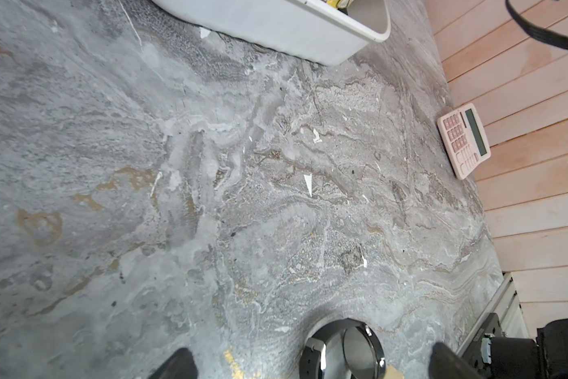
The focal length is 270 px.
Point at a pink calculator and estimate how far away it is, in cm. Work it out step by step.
Pixel: (461, 128)
Endpoints: (453, 110), (475, 167)
Size in the image = √((475 - 453)² + (167 - 110)²) = 61 px
Physical size ≈ 11.5 cm
Depth = focal length × physical size / size in the image = 270 × 11.5 / 61 = 50.9 cm
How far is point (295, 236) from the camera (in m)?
0.21
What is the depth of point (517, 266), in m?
0.62
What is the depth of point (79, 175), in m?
0.13
